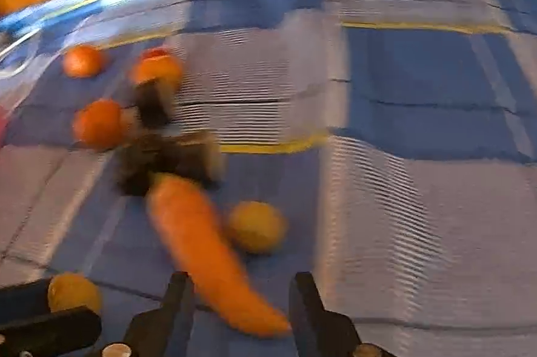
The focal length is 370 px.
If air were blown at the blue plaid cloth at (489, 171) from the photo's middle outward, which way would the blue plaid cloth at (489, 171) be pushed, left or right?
right
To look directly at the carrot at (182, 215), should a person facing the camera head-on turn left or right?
right
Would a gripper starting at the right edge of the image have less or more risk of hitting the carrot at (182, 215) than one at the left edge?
less
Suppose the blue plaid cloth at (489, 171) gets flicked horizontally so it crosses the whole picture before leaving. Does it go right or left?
left
